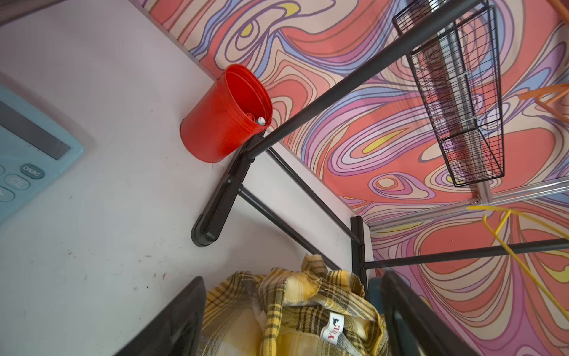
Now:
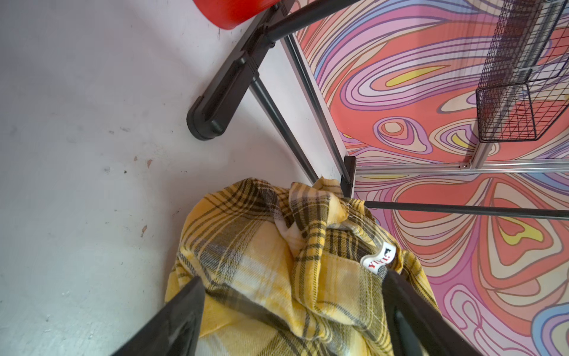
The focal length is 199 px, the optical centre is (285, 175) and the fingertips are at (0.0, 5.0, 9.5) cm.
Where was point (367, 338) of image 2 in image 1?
out of view
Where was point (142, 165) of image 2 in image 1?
[159, 279]
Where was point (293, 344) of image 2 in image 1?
out of view
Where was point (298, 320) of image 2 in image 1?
out of view
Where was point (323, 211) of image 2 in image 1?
[278, 295]
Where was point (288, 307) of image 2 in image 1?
out of view
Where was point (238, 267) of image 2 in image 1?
[217, 353]
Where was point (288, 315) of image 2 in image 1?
out of view
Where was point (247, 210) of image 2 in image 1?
[236, 300]
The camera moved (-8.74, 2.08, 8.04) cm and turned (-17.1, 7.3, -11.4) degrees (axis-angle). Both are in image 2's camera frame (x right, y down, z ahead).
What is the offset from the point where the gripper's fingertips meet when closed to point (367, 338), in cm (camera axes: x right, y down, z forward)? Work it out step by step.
In image 1: out of view, so can't triangulate
Estimated depth ≈ 16.3 cm
Right of the camera ≈ 6.7 cm
Down from the camera ≈ 12.5 cm
Offset = (right, down, depth) − fingertips = (6.7, 12.5, 16.3) − (0.0, 5.0, 9.5) = (6.7, 7.5, 6.8) cm
Would the fingertips close on that exact spot? no
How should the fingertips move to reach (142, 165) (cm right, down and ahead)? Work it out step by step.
In image 1: (159, 279)
Lens distortion: small, but non-square pixels can throw off triangulation
Estimated depth ≈ 19.7 cm
Right of the camera = (x − centre x) × depth / focal length = (142 − 285) × 19.7 / 199 = -14.2 cm
Down from the camera = (y − centre y) × depth / focal length = (165 − 175) × 19.7 / 199 = -1.0 cm
Offset = (right, down, depth) − fingertips = (-14.2, -1.0, 19.7) − (0.0, 5.0, 9.5) = (-14.2, -6.0, 10.2) cm
Would the fingertips close on that exact spot? no
